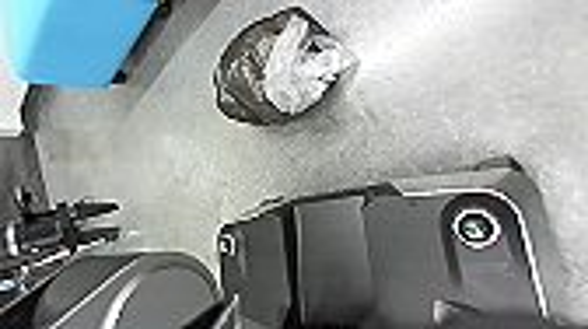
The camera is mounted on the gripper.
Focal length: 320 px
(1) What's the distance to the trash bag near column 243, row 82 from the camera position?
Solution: Around 75 cm.
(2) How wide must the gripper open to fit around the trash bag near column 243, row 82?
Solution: Around 25 cm.
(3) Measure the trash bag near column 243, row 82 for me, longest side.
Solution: Around 35 cm.
